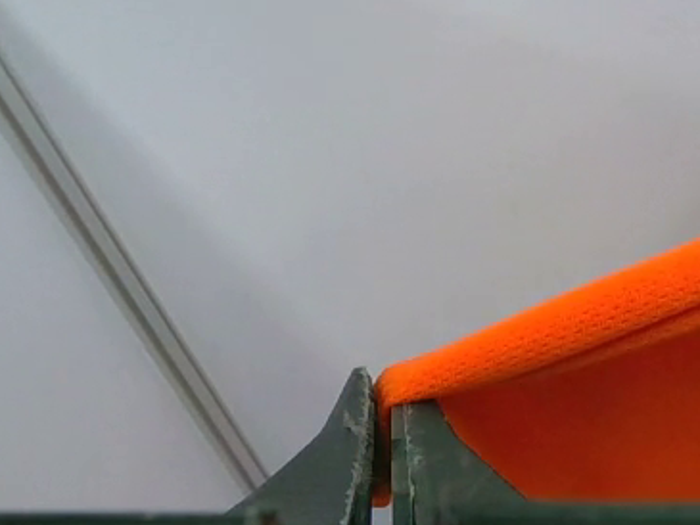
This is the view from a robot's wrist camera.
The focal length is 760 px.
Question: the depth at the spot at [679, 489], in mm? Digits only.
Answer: 165

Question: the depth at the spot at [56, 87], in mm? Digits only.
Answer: 692

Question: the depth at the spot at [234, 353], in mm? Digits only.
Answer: 815

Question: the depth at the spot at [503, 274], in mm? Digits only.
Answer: 774

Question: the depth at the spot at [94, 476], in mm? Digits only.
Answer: 620

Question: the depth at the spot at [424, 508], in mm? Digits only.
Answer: 79

